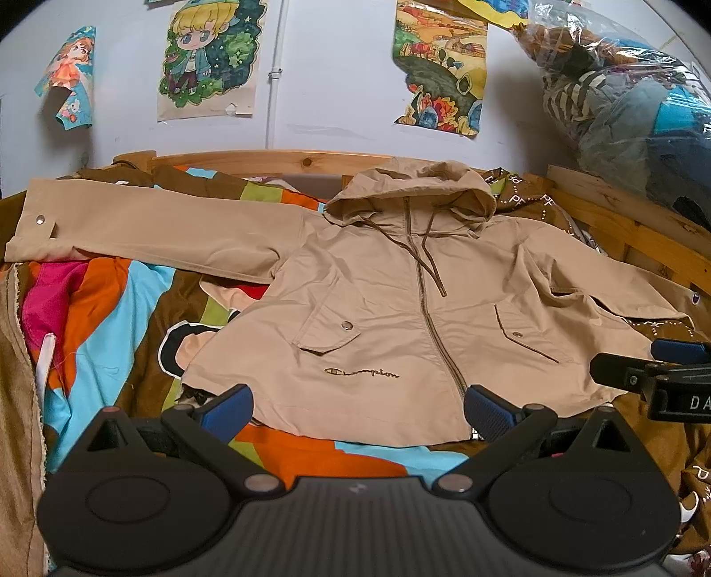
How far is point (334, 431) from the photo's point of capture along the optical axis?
0.274 meters

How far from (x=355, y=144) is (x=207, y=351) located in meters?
0.658

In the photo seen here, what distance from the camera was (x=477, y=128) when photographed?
765mm

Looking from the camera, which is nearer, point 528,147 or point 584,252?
point 584,252

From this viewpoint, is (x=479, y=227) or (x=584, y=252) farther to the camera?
(x=479, y=227)

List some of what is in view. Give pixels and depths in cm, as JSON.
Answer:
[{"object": "bright patchwork bedspread", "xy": [111, 302], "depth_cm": 28.7}]

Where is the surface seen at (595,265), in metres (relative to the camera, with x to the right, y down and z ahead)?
(0.444, -0.077, 0.498)

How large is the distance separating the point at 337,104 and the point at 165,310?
63.9cm

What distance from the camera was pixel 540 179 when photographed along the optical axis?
76.1cm

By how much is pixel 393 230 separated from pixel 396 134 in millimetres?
312

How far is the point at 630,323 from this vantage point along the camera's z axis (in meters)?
0.394

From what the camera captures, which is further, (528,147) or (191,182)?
(528,147)

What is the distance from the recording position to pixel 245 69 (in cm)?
61.7

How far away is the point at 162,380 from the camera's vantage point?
293 mm

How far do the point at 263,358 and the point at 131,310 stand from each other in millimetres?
167

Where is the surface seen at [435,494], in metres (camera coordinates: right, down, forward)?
(0.015, 0.037, 0.056)

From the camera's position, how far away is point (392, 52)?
0.642m

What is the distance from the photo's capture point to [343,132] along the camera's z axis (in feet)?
2.421
